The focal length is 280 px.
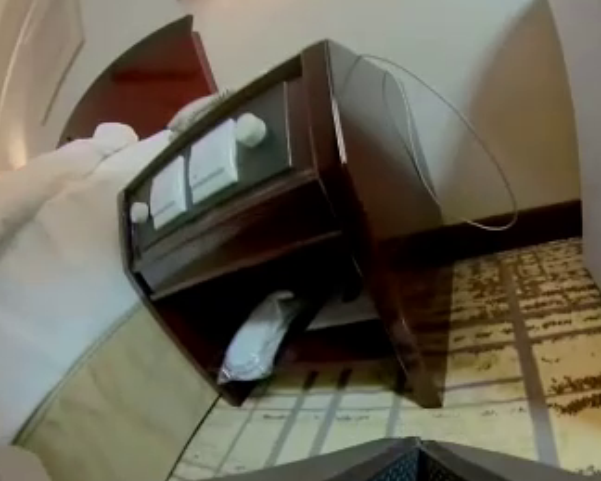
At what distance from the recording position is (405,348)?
31.8cm

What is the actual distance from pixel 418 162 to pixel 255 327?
0.487m

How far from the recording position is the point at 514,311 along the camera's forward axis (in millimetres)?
424

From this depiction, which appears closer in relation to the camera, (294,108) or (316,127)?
(316,127)

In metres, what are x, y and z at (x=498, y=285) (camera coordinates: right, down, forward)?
(0.445, 0.091, 0.528)

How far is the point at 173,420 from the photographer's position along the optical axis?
0.555 meters

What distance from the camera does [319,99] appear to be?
29.0cm

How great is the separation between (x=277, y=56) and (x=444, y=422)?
3.146ft

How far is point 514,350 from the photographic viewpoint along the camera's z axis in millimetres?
345

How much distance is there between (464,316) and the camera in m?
0.494

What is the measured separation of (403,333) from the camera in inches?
12.21

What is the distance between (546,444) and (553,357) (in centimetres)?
15.9

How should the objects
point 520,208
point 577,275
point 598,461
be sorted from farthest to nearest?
point 520,208
point 577,275
point 598,461

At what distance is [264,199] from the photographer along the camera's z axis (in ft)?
1.102

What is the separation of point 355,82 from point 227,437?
2.175 feet

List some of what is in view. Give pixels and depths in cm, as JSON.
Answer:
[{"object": "dark wooden bedside cabinet", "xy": [269, 212], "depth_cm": 34.1}]

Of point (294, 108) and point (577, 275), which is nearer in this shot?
point (294, 108)

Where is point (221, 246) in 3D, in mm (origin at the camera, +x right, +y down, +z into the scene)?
(-106, 6, 403)
